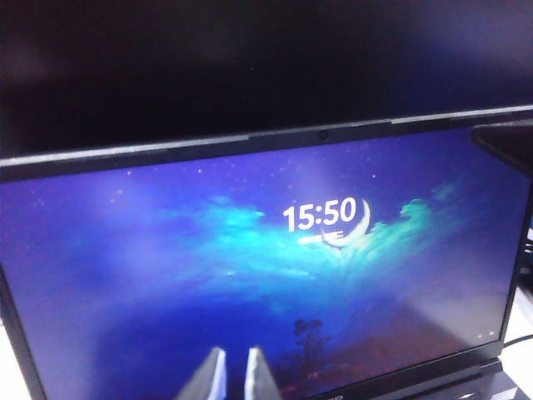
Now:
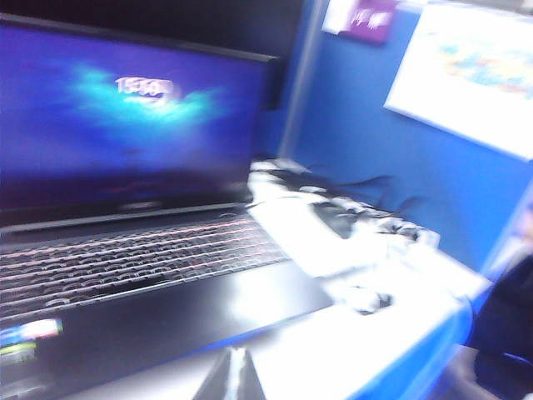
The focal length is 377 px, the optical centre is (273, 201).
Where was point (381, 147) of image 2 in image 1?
out of view
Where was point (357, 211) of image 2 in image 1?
out of view
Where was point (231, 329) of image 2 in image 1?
out of view
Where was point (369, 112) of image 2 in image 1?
out of view
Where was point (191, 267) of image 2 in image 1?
out of view
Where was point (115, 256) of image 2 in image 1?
out of view
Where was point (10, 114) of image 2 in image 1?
[104, 314]
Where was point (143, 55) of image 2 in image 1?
[330, 158]
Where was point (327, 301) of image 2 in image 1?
out of view
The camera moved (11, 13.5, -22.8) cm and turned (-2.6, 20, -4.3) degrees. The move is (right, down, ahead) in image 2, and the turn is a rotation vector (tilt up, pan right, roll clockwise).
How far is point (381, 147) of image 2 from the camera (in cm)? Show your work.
Same point in image 1: out of view, so can't triangulate
Depth by eye ≈ 86.9 cm
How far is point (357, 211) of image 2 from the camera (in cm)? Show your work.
Same point in image 1: out of view, so can't triangulate
Depth by eye ≈ 72.1 cm
